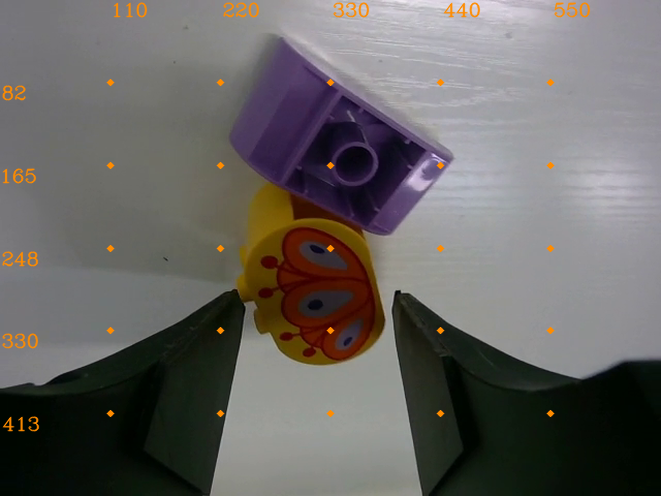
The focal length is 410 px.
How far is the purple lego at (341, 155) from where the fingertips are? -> About 59 mm
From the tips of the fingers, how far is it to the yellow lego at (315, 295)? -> About 22 mm
